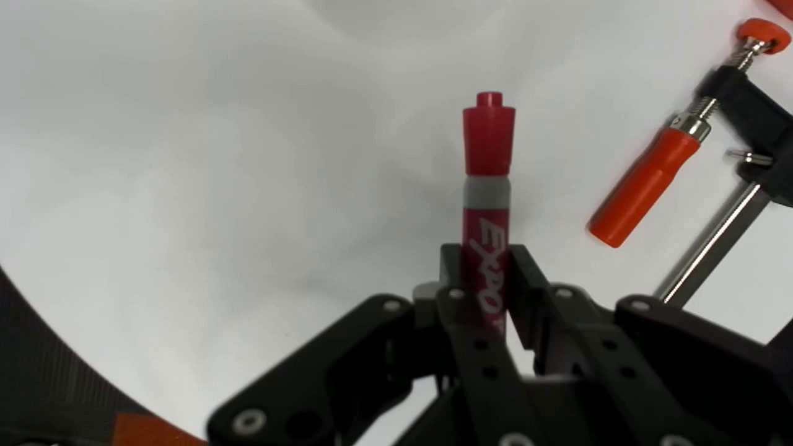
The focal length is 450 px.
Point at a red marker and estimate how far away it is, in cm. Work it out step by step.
Position in the image: (489, 145)
Opposite edges: (463, 212), (509, 214)
Size in pixels = sqrt((509 - 463)^2 + (214 - 212)^2) = 46 px
Real size ≈ 1.6 cm
Distance from the camera = focal length * real size / size in pixels = 450 * 1.6 / 46 = 15.7 cm
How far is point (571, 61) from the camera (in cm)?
27.0
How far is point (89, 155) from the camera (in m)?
0.255
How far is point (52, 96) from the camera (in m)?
0.243
